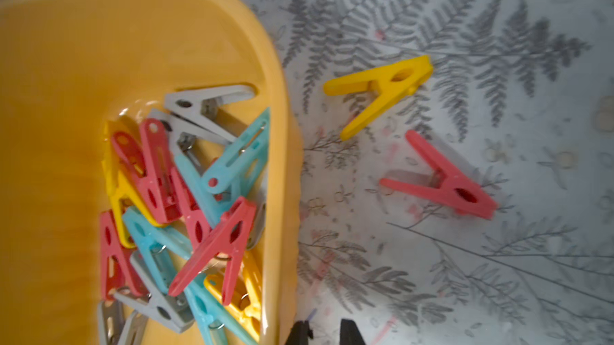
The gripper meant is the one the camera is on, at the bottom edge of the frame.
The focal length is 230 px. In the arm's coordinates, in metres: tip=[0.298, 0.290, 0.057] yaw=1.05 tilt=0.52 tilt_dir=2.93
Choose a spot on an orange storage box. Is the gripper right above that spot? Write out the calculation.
Orange storage box: pixel (51, 104)
Where the gripper would land: (336, 295)
Error right in the picture: about -0.152 m
Error up in the picture: about 0.101 m
Picture right, in the arm's axes = (cos(yaw), sin(yaw)) = (cos(1.05), sin(1.05)) = (0.498, 0.867)
Picture up, in the arm's axes = (-sin(yaw), cos(yaw)) = (-0.867, 0.498)
Move = error right * picture right + error up * picture up = -0.152 * (0.498, 0.867) + 0.101 * (-0.867, 0.498) = (-0.163, -0.081) m
Goal = tip + move = (0.298, 0.290) + (-0.163, -0.081) = (0.135, 0.209) m
Length of the move = sqrt((-0.163)^2 + (-0.081)^2) = 0.182 m
Lined up (within 0.02 m)? 0.182 >= 0.02, so no
